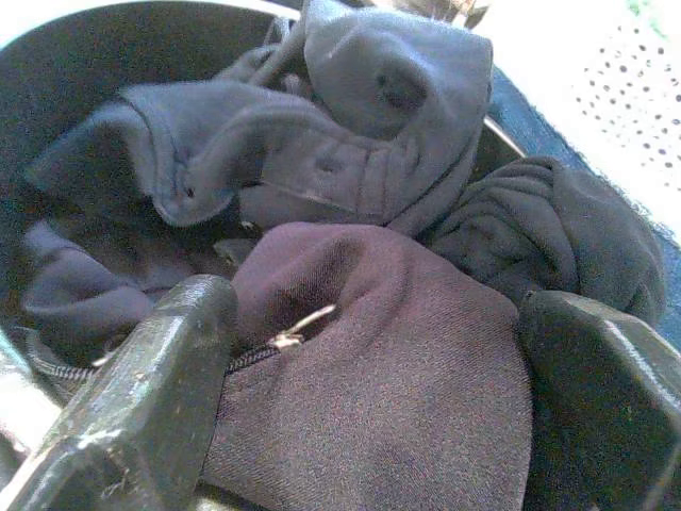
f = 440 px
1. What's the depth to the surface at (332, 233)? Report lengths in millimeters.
115
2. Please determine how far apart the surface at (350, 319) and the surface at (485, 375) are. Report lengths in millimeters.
31
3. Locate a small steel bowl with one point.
can't see any small steel bowl
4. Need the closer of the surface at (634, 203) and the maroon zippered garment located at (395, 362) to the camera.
maroon zippered garment located at (395, 362)
